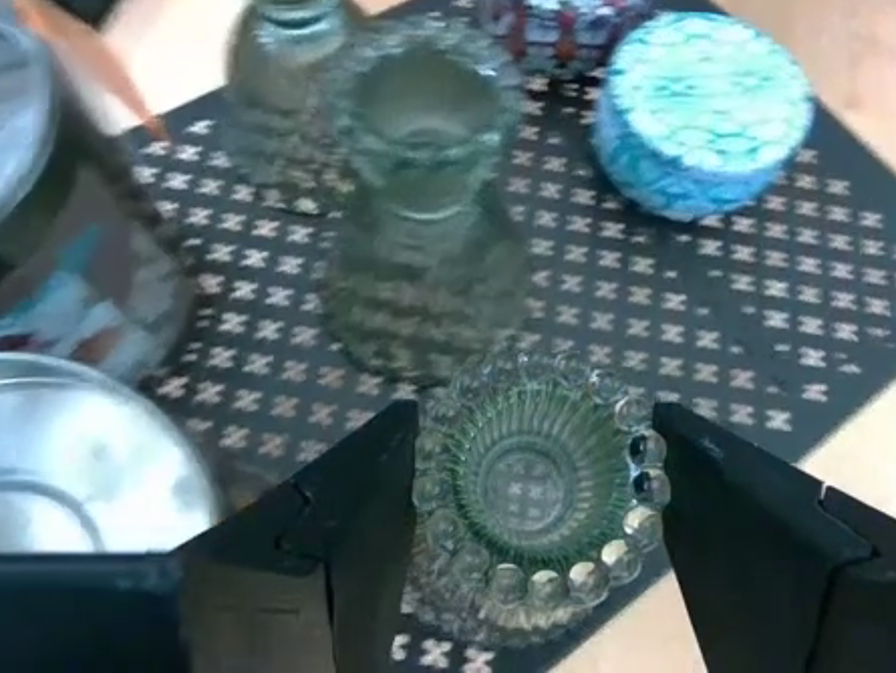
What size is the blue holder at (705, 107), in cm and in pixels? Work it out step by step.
Real size: about 6.5 cm
Opposite edges: (638, 202), (753, 29)
Size in the image = sqrt((753 - 638)^2 + (202 - 29)^2) = 208 px
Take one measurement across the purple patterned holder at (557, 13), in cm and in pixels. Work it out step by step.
Real size: about 5.6 cm
Opposite edges: (480, 13), (647, 13)
Size in the image = 647 - 480 = 167 px
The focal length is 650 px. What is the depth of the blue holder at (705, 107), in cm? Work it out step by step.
Distance = focal length * real size / size in the image = 650 * 6.5 / 208 = 20.3 cm
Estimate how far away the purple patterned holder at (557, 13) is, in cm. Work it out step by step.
Distance = focal length * real size / size in the image = 650 * 5.6 / 167 = 21.8 cm
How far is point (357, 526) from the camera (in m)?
0.07
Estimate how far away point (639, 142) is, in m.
0.19
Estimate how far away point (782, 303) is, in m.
0.21
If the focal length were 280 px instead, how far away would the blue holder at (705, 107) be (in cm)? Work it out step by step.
Distance = focal length * real size / size in the image = 280 * 6.5 / 208 = 8.8 cm
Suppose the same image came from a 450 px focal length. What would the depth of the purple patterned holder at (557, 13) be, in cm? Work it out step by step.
Distance = focal length * real size / size in the image = 450 * 5.6 / 167 = 15.1 cm
